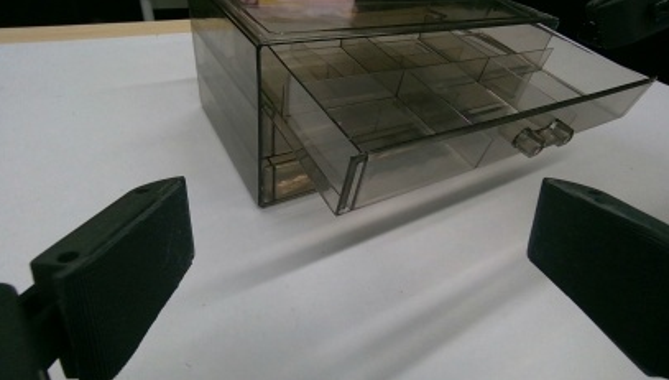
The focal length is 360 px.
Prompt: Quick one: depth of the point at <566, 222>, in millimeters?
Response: Seen from the camera, the point at <566, 222> lies at a depth of 74 mm.

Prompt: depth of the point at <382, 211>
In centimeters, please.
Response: The point at <382, 211> lies at roughly 24.3 cm from the camera.

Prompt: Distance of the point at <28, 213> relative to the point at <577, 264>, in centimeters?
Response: The segment joining the point at <577, 264> and the point at <28, 213> has a length of 25.6 cm.

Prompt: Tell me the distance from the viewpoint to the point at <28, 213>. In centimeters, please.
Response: The point at <28, 213> sits 20.0 cm from the camera.

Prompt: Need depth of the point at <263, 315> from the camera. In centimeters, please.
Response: The point at <263, 315> is at a depth of 17.8 cm.

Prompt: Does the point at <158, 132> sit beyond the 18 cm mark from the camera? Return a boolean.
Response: true

